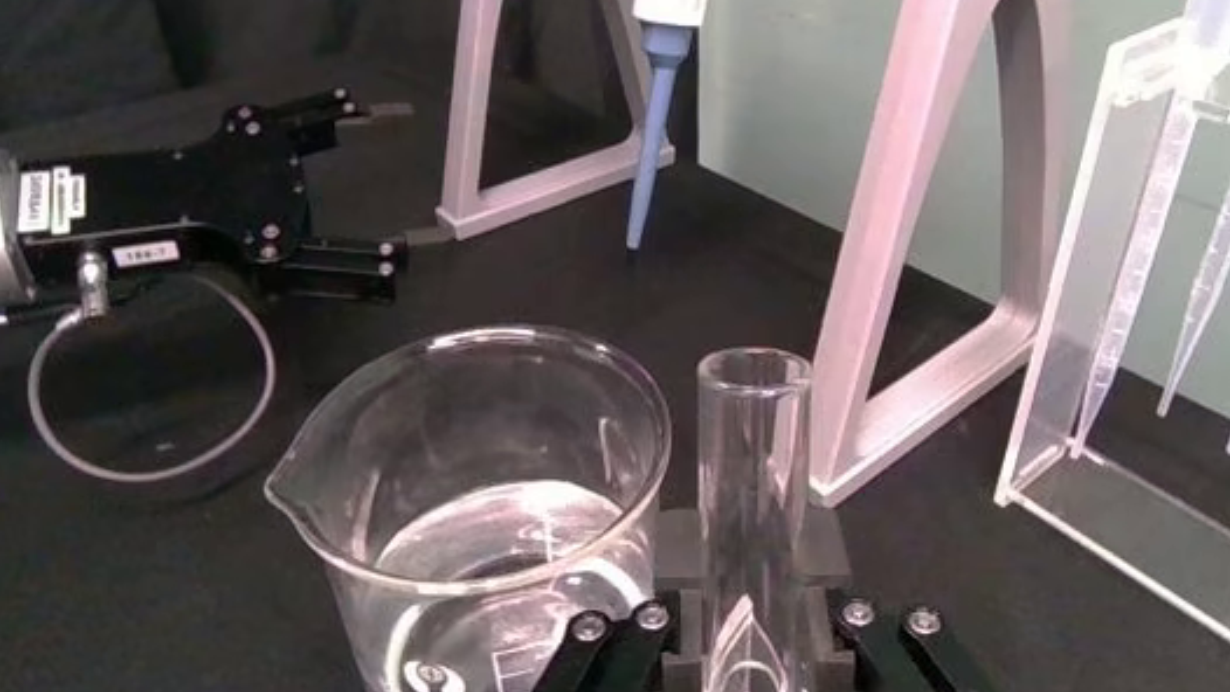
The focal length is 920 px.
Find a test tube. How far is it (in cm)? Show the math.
Position in the image: (754, 618)
Endpoints: (702, 536), (798, 536)
Span in pixels = 798 − 702 = 96 px
Real span ≈ 1.5 cm
Depth = focal length × real span / span in pixels = 920 × 1.5 / 96 = 14.4 cm
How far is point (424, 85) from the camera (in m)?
0.740
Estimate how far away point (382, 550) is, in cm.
24.7
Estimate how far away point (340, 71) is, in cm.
76.3
